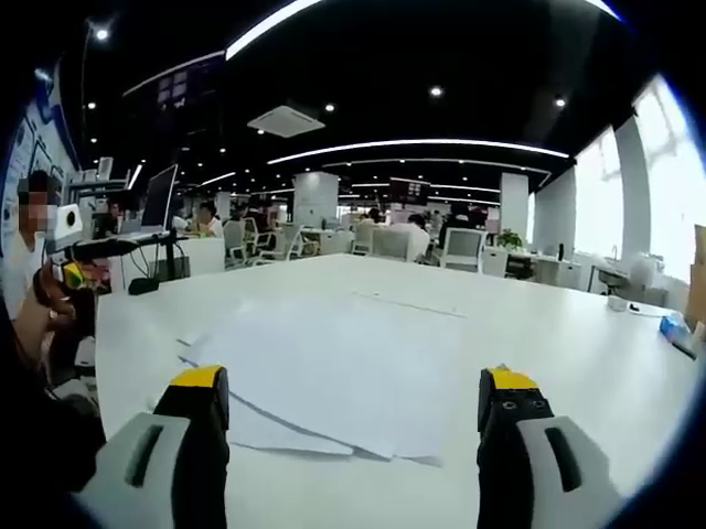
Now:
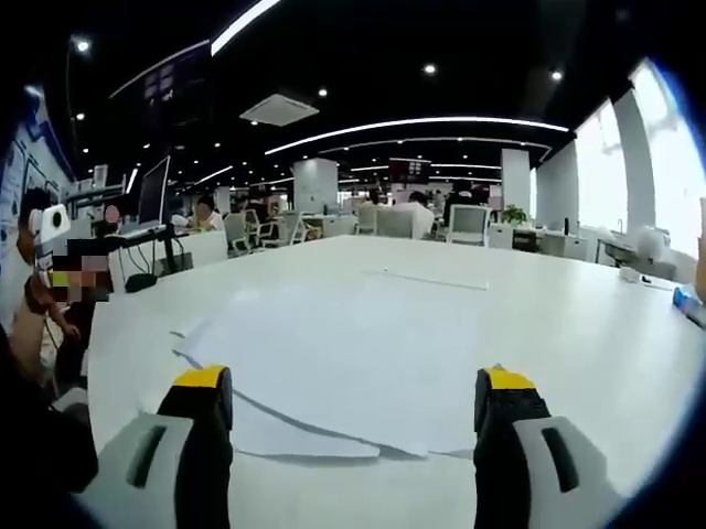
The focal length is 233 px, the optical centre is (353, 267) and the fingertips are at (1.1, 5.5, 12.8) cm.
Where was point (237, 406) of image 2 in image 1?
[234, 407]
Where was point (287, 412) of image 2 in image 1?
[283, 416]
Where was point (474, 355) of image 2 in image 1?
[460, 374]
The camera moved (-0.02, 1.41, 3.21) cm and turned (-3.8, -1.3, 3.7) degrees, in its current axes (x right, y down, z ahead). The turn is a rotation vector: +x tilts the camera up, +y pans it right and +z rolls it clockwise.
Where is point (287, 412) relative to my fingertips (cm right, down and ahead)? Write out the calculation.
Match in image 1: (283, 416)
Lens distortion: too large to triangulate
Estimated depth ≈ 15.2 cm
Right of the camera ≈ -5.2 cm
Down from the camera ≈ 11.4 cm
From the fingertips = (right, down, depth) - fingertips = (-5.2, 11.4, 15.2) - (1.1, 5.5, 12.8) = (-6.3, 5.9, 2.4) cm
Between the fingers? no
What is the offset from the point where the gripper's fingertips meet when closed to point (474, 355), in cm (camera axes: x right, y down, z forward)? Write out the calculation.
Match in image 1: (460, 374)
Lens distortion: too large to triangulate
Estimated depth ≈ 21.7 cm
Right of the camera ≈ 13.3 cm
Down from the camera ≈ 9.6 cm
From the fingertips = (right, down, depth) - fingertips = (13.3, 9.6, 21.7) - (1.1, 5.5, 12.8) = (12.2, 4.1, 8.9) cm
Between the fingers? no
